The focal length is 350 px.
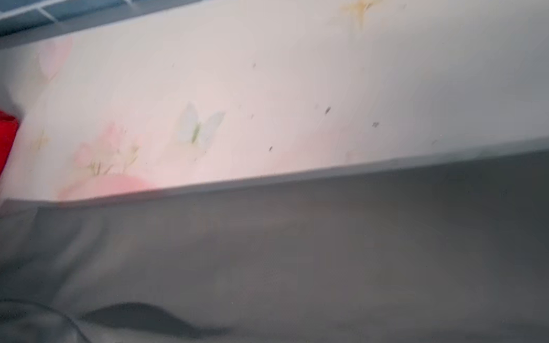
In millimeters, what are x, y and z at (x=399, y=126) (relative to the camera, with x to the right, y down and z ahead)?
(77, -25, 216)

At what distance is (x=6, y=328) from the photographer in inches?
11.89

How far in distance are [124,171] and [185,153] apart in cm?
6.4

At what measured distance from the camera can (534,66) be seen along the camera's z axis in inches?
7.61

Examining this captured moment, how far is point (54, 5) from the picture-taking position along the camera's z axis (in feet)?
1.414

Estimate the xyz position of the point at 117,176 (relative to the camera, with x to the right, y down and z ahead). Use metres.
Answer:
(-0.134, 0.005, 0.311)

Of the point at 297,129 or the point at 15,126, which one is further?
the point at 15,126

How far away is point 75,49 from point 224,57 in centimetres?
19.8

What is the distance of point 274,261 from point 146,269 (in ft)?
0.350

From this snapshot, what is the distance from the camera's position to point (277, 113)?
25.7 centimetres

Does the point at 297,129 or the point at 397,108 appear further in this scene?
the point at 297,129

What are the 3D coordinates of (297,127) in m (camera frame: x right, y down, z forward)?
(0.017, -0.027, 0.247)

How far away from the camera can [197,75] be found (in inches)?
11.89

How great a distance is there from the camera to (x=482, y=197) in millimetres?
185

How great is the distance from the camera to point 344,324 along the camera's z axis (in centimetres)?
19.3

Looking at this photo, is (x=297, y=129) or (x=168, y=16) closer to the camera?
(x=297, y=129)

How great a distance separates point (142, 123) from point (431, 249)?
9.76 inches

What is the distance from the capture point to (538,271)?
0.164 meters

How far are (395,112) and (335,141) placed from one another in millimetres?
40

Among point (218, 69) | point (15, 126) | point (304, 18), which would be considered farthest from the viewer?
point (15, 126)

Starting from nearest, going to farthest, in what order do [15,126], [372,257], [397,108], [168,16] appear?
1. [372,257]
2. [397,108]
3. [168,16]
4. [15,126]

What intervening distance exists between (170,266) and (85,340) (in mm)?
76

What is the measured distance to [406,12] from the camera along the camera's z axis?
0.235 metres
